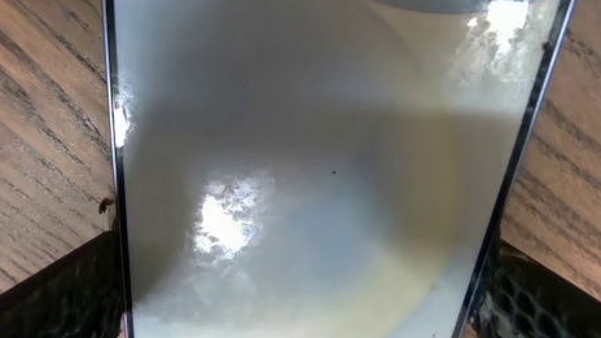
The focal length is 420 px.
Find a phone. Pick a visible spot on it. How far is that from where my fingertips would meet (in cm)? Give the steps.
Where the fingertips would meet: pixel (301, 256), depth ≈ 9.5 cm
Phone: pixel (337, 7), depth ≈ 7.3 cm
Forward = object depth - fingertip depth = 7.3 - 9.5 = -2.2 cm
Right of the fingertips ≈ 0.6 cm
Down from the fingertips ≈ -5.1 cm
Total distance = √(forward² + right² + down²) = √((-2.2)² + 0.6² + (-5.1)²) = 5.6 cm
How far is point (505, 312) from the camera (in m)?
0.081
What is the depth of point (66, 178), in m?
0.090
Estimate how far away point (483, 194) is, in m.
0.086
